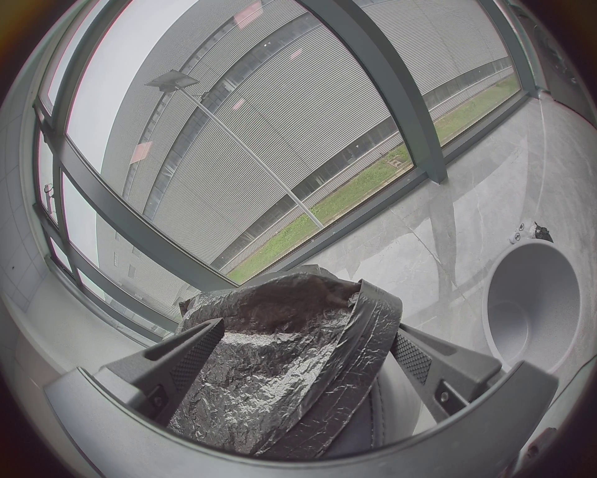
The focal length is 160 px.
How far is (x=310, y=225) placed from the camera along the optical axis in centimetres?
88.0

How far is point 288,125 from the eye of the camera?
0.58 m

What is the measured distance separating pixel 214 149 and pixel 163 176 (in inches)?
13.41

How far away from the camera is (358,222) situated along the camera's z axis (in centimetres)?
79.5

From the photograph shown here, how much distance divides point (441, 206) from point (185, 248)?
1.43 meters

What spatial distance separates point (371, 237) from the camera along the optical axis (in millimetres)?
722

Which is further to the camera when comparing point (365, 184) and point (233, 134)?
point (365, 184)

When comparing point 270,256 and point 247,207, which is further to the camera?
point 270,256

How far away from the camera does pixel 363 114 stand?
1.809ft

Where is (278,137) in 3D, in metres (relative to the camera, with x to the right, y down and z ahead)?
(-0.083, -0.430, 0.608)

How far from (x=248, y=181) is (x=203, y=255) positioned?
2.010 feet

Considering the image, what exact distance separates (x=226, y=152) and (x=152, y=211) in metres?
0.62

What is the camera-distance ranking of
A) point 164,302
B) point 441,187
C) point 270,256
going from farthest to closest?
1. point 164,302
2. point 270,256
3. point 441,187

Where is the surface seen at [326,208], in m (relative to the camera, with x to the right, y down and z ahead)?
(0.142, -0.162, 0.820)

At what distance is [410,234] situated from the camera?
580mm

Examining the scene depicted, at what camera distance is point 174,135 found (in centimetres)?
54.8

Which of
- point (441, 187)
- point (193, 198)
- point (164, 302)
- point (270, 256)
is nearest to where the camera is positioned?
point (441, 187)

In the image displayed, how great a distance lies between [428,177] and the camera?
2.049 ft

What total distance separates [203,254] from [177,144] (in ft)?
2.22

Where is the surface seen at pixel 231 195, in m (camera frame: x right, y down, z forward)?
(-0.335, -0.218, 0.754)

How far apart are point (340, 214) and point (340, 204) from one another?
0.192 ft

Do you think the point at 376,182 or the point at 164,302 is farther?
the point at 164,302

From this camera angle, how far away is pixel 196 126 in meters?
0.54
